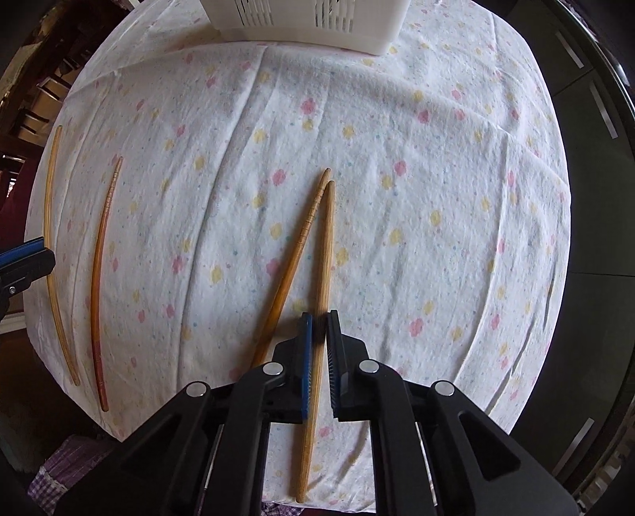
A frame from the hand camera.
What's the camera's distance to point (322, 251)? About 12.9 cm.
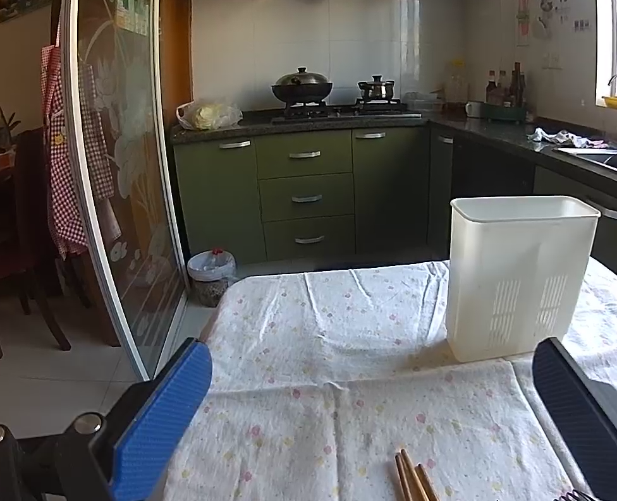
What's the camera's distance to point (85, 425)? About 7.1 cm.
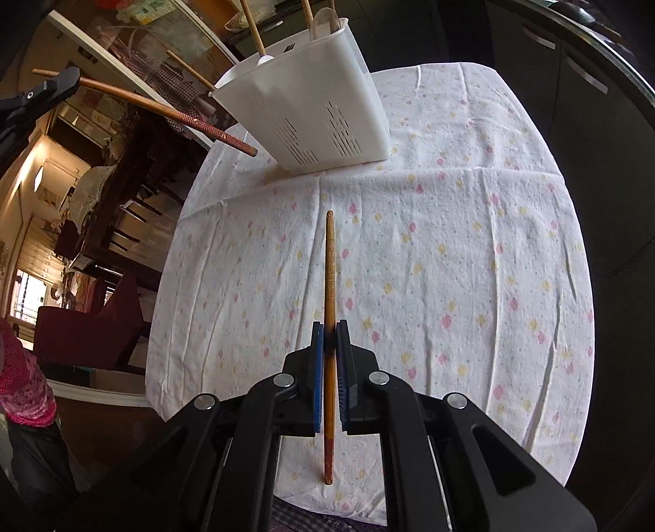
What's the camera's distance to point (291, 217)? About 29.2 cm.
